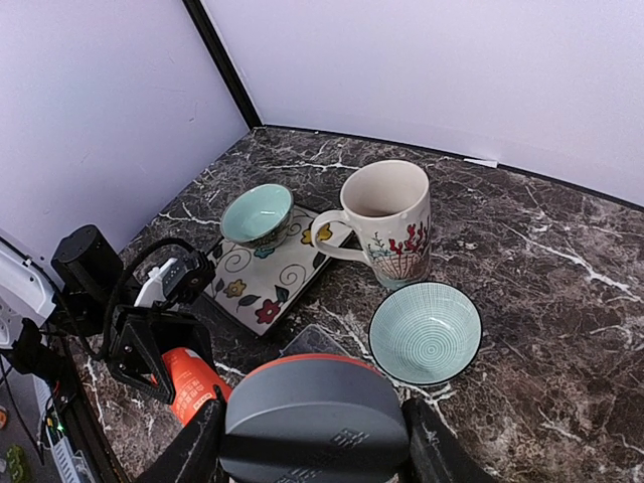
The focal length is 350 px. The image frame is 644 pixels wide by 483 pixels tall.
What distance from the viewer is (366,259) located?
16.08 inches

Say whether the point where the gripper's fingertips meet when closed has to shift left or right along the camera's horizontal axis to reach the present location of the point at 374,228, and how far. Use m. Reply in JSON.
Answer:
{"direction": "right", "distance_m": 0.060}

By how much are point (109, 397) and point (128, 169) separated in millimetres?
517

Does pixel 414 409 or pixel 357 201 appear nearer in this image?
pixel 414 409

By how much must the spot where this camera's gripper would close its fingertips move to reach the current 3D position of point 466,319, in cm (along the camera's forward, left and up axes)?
(22.1, -15.3, -2.5)

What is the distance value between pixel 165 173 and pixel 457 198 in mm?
674

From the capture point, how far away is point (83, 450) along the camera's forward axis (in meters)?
0.389

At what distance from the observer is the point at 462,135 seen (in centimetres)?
53.5

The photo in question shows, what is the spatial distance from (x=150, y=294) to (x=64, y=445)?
390mm

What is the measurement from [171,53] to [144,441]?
0.809m

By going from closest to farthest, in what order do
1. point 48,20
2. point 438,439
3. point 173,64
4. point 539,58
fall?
point 438,439, point 539,58, point 48,20, point 173,64

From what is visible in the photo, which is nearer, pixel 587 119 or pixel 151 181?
pixel 587 119

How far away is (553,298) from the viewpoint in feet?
1.088

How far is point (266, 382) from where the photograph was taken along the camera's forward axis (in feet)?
0.266

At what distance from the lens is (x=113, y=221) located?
2.401 feet

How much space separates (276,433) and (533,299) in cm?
37.8

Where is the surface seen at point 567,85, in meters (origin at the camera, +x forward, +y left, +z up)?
(0.342, -0.342, 0.211)

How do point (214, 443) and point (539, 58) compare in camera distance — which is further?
point (539, 58)

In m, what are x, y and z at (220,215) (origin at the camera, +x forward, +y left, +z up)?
(0.663, 0.181, 0.052)

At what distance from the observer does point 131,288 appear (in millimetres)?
355

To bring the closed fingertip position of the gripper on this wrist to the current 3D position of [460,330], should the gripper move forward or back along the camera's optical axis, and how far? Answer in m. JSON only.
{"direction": "forward", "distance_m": 0.226}

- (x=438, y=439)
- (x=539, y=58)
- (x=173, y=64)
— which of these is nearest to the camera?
(x=438, y=439)

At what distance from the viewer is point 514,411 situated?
274mm

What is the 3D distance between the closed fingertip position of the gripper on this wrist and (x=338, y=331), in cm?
32.3

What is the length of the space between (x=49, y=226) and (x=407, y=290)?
743 millimetres

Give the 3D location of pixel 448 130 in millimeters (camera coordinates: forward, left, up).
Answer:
(548, -236, 195)

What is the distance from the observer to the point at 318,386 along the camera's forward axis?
7.7 centimetres
